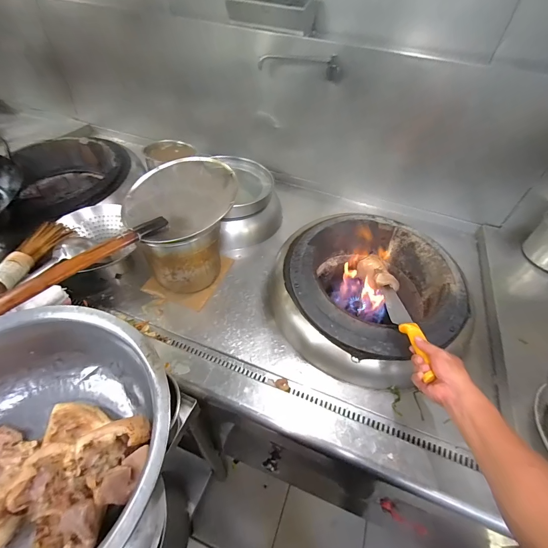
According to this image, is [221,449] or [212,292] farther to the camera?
[221,449]

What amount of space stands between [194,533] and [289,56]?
65.21 inches

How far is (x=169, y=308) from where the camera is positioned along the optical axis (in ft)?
2.896

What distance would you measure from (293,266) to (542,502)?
0.599 metres

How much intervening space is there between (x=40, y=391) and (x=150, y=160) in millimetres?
857

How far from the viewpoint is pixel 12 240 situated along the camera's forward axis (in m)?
0.898

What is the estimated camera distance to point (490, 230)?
1103 mm

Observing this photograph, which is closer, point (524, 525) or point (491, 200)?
point (524, 525)

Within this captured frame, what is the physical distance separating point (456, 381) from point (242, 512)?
1073 millimetres

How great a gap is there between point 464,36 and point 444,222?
0.598m

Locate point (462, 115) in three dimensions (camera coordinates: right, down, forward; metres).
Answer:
(0.639, -0.538, 1.033)

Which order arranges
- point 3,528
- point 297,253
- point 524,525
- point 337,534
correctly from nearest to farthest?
point 524,525, point 3,528, point 297,253, point 337,534

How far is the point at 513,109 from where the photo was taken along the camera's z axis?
0.914 m

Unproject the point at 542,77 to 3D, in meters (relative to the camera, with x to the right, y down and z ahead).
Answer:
(0.726, -0.531, 0.822)

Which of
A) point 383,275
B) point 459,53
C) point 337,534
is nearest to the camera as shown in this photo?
point 383,275

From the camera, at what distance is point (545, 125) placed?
2.852 ft

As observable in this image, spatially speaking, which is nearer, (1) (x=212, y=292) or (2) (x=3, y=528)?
(2) (x=3, y=528)

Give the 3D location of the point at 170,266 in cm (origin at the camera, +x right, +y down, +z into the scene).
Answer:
(-27.9, -2.1, 81.4)

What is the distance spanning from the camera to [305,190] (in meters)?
1.259

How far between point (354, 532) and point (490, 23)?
170.2 cm

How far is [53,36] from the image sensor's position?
3.853ft

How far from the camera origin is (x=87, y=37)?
1.194 metres

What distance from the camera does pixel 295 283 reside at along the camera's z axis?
2.571 feet
